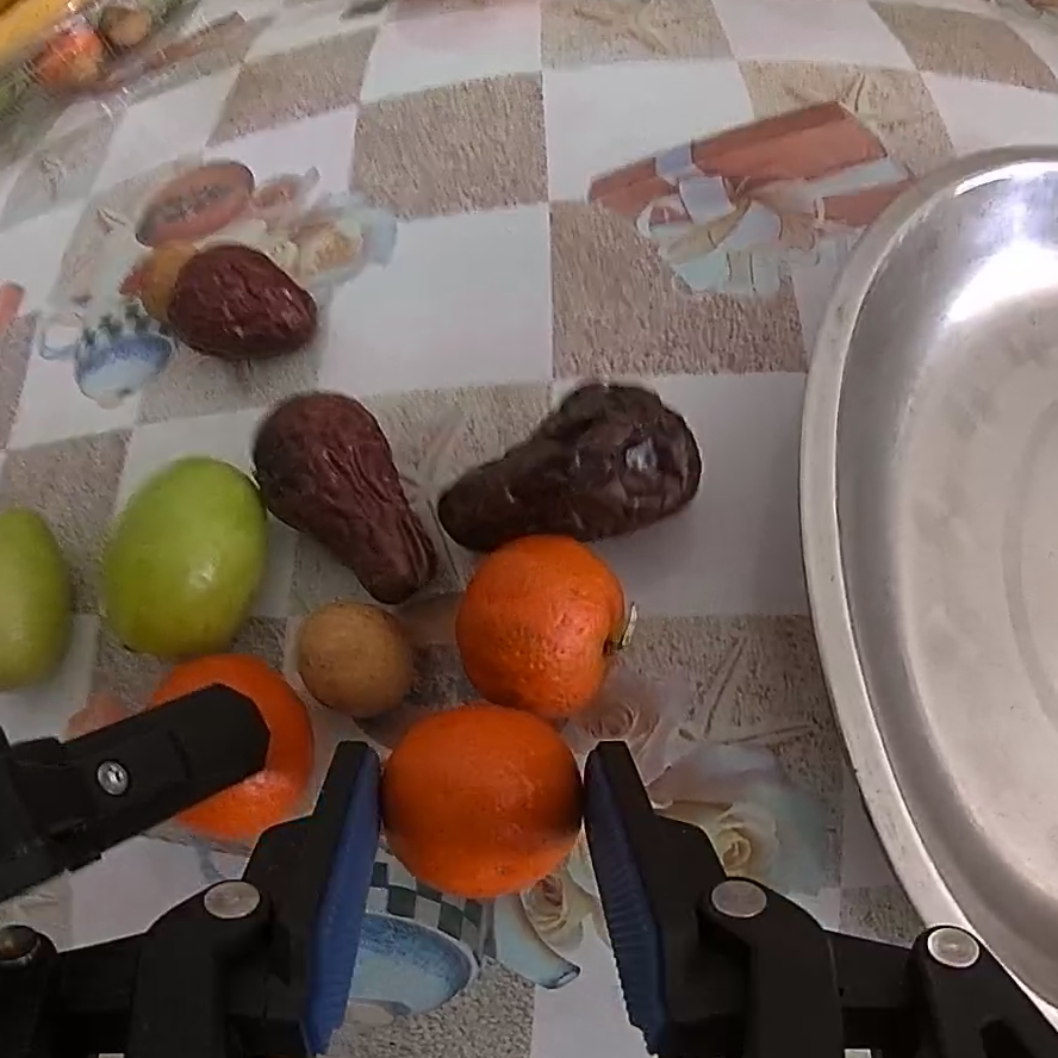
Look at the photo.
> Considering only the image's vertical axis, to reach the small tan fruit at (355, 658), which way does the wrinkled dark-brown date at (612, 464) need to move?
down
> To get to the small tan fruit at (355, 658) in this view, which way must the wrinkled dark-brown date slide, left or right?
left
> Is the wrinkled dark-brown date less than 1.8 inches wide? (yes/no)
yes
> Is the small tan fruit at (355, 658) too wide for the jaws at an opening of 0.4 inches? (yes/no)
yes
